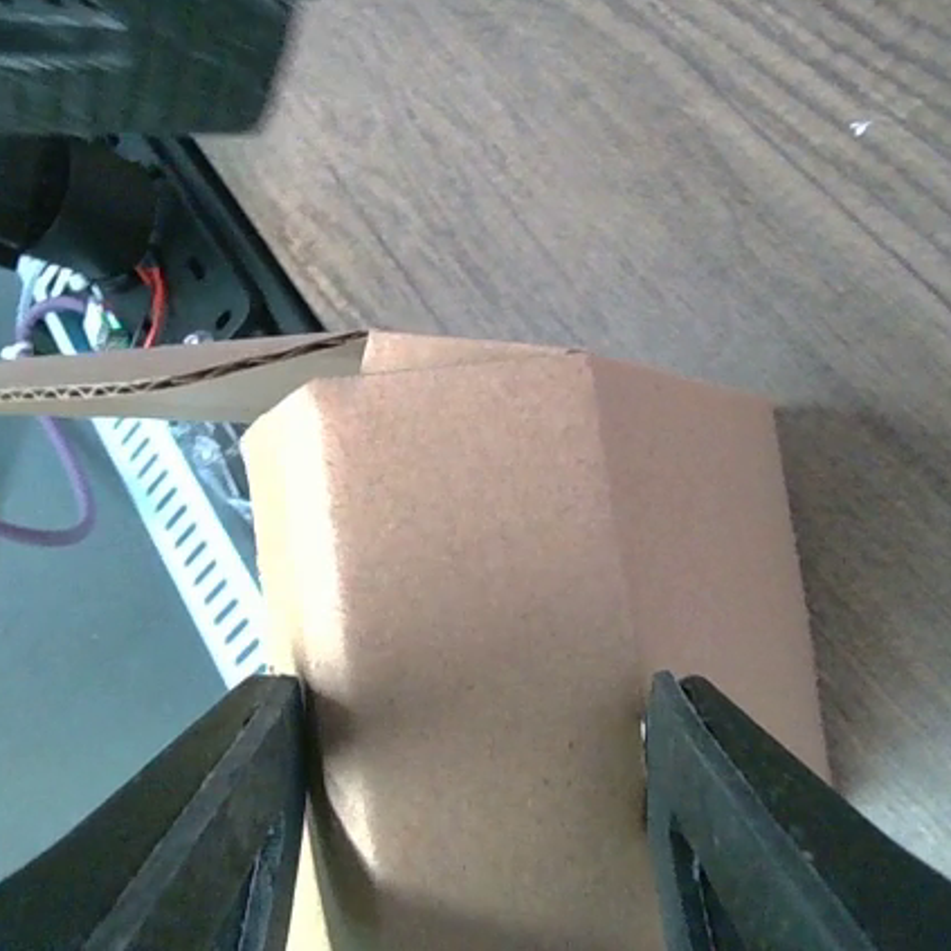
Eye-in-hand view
Which way and how far, horizontally and vertically, to line the fingers up with the paper box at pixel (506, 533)? 0.003 meters to the right; 0.020 meters up
How far must I push the gripper forward so the fingertips line up with the paper box? 0.007 meters
